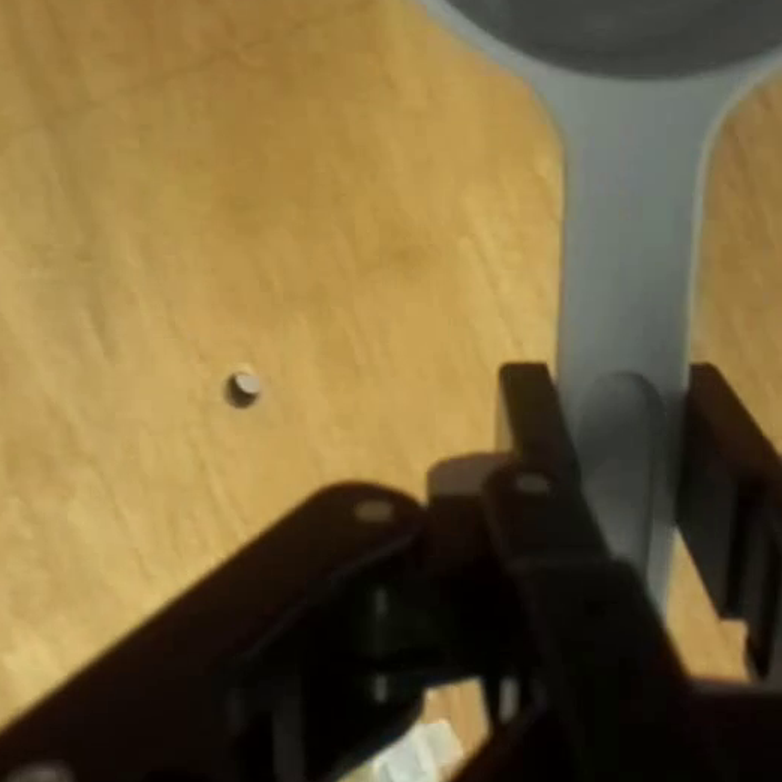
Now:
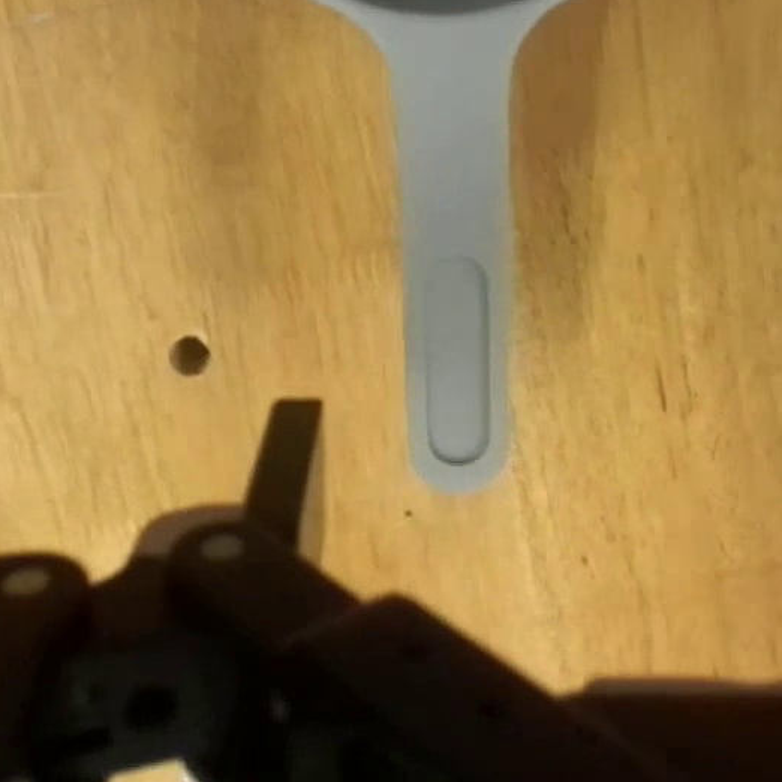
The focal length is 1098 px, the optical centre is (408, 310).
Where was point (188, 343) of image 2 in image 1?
[237, 379]
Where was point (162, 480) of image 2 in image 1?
[234, 512]
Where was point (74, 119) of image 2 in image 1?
[109, 194]
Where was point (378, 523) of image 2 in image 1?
hidden
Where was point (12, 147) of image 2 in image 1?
[59, 228]
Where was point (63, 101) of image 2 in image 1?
[98, 180]
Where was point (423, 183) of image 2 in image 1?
moved
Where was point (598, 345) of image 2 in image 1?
hidden
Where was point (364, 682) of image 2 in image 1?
on the gripper
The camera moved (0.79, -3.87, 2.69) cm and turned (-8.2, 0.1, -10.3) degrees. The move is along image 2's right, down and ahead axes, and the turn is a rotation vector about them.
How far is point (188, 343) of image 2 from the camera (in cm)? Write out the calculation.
In image 1: (237, 379)
Lens distortion: small
Without the rotation = (237, 379) rotated by (8.2, -0.1, 10.3) degrees = (239, 190)
Disparity in y = 190 - 343 = -153 px
Pixels from centre = 190 - 310 = -120 px
Depth = (focal length · move down - pixels from centre · move ahead) / disparity = (1098 · (-3.87) - (-120) · 2.69) / (-153) = (-4249.26 - (-322.8)) / (-153) = -3926.46 / (-153) = 25.7 cm
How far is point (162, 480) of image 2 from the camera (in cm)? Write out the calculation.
In image 1: (234, 512)
Lens distortion: small
Without the rotation = (234, 512) rotated by (8.2, -0.1, 10.3) degrees = (216, 320)
Disparity in y = 320 - 480 = -160 px
Pixels from centre = 320 - 310 = 10 px
Depth = (focal length · move down - pixels from centre · move ahead) / disparity = (1098 · (-3.87) - 10 · 2.69) / (-160) = (-4249.26 - 26.9) / (-160) = -4276.16 / (-160) = 26.7 cm
